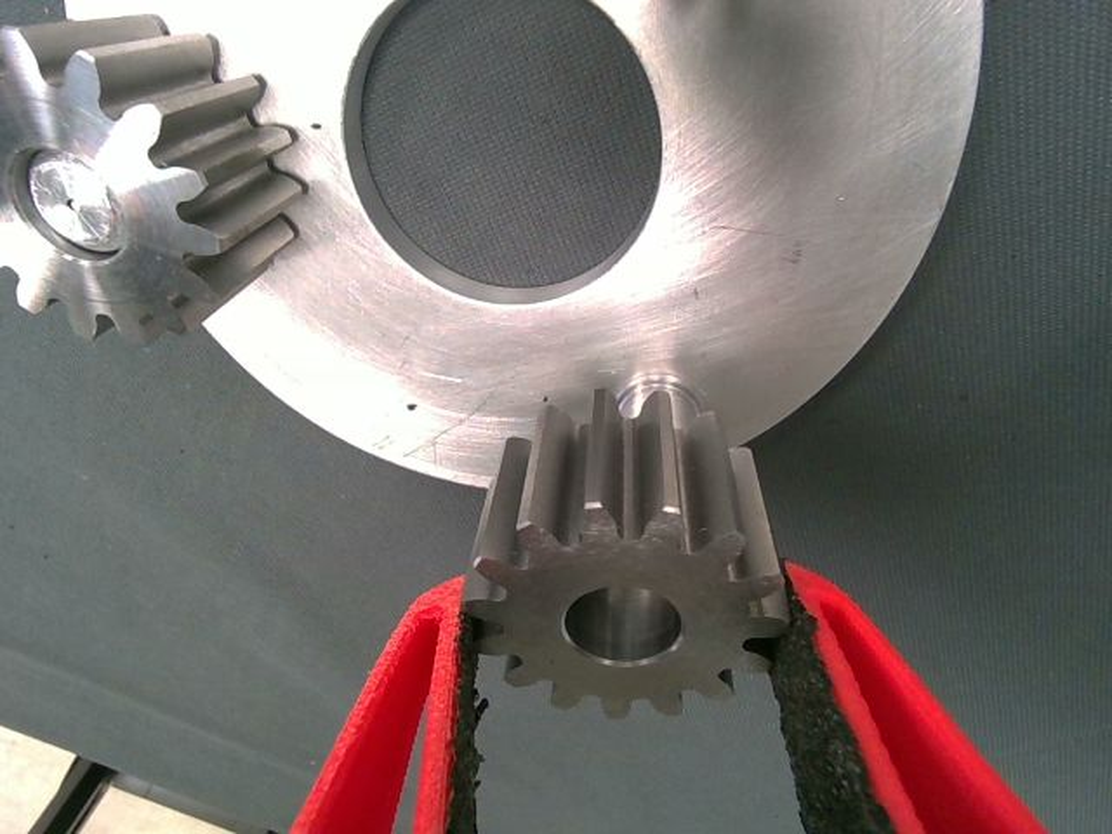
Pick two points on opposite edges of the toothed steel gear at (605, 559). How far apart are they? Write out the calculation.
Actual span ≈ 3.9 cm
Endpoints: (467, 594), (764, 520)
Apparent span = sqrt((764 - 467)^2 + (594 - 520)^2) = 306 px
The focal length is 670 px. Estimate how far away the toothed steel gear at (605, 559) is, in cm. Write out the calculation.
Distance from the camera = focal length * actual span / apparent span = 670 * 3.9 / 306 = 8.5 cm
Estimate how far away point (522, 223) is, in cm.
12.1
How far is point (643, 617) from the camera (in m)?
0.093
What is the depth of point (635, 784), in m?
0.218
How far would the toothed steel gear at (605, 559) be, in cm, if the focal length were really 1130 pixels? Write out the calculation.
Distance from the camera = focal length * actual span / apparent span = 1130 * 3.9 / 306 = 14.4 cm
